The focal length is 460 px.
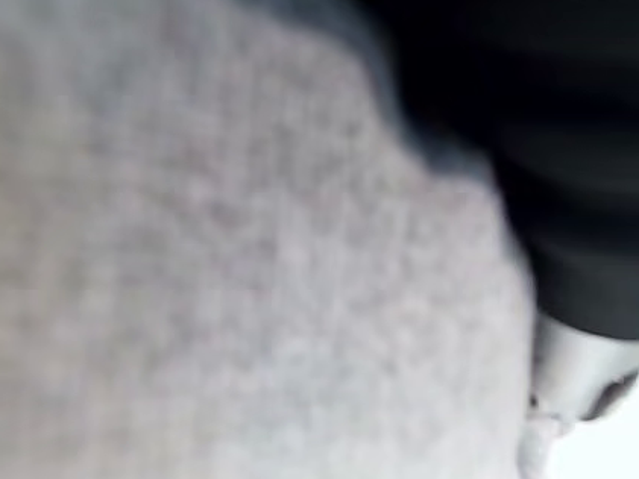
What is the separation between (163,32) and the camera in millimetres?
60

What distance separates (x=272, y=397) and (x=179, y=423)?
1.6 cm

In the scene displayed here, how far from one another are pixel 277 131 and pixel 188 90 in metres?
0.018

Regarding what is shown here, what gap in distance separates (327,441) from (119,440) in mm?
32

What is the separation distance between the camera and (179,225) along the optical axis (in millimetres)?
67

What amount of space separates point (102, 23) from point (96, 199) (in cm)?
2.5

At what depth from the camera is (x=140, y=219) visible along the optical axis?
7.3 cm

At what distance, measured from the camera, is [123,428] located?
0.070 meters

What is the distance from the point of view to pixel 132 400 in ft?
0.234

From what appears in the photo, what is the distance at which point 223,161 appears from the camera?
68 mm

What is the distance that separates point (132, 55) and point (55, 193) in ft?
0.074

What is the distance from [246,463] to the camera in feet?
0.219

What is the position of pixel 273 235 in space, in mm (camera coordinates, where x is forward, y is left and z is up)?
(77, 7, 0)

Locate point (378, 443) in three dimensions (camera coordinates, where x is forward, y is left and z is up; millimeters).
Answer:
(85, -11, -40)

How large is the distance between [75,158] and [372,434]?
0.218ft

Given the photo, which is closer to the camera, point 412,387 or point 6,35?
point 6,35

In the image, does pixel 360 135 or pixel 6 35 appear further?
pixel 360 135

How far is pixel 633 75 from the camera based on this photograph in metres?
0.074

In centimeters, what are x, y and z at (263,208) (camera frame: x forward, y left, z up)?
(7.7, 0.9, 0.5)

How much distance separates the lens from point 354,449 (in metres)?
0.082
